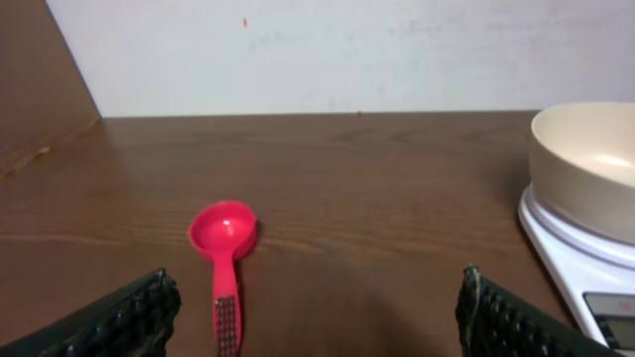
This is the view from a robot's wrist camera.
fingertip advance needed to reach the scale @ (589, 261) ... 136 mm
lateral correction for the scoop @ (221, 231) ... Left
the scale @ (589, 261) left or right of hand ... Right
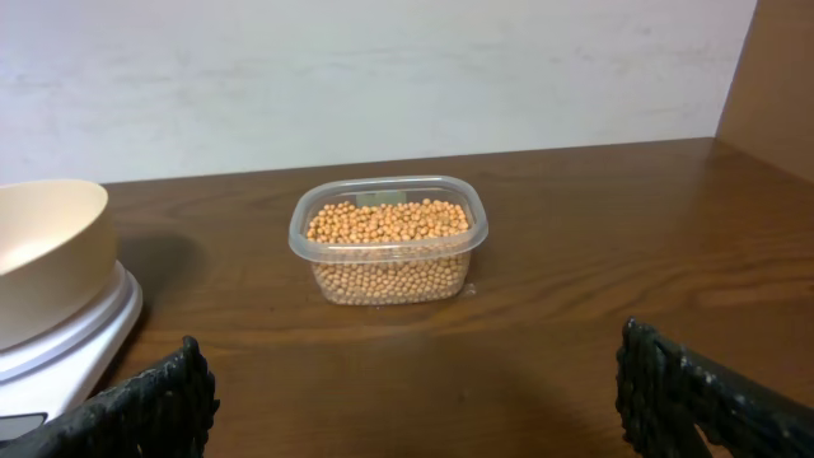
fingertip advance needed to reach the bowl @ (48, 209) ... 252 mm
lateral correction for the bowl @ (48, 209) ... Left
